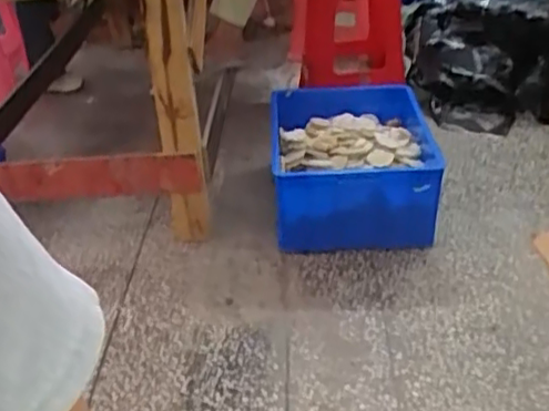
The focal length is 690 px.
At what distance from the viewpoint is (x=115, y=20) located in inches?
107.41

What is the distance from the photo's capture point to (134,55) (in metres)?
2.759

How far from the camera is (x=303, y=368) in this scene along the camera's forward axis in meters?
1.372

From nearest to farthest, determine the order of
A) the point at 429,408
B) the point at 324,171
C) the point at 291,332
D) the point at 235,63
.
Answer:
the point at 429,408
the point at 291,332
the point at 324,171
the point at 235,63

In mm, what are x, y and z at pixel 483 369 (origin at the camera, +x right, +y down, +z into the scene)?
(401, 316, 1347)

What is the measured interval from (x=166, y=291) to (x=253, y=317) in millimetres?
212

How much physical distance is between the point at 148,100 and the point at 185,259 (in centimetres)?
94.7

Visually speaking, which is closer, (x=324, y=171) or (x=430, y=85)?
(x=324, y=171)

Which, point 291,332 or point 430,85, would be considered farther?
point 430,85

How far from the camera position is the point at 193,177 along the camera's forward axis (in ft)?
5.255

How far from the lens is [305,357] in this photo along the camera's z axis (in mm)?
1393

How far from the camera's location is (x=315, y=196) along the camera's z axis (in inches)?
62.02

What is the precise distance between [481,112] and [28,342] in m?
2.158

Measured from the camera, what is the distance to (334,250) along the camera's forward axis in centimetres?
161.9

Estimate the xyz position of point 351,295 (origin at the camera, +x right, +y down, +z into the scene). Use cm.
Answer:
(17.0, 20.0, 155.2)

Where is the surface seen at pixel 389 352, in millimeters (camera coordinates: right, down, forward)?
(232, 296, 1403)

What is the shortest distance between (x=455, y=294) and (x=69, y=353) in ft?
4.594

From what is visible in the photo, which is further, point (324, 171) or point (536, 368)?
point (324, 171)

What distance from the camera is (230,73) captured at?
213.0 cm

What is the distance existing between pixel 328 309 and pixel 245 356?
0.759 ft

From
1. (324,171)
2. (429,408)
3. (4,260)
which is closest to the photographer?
(4,260)

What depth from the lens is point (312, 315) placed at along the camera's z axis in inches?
58.21

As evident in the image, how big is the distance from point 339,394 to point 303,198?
46.3 centimetres
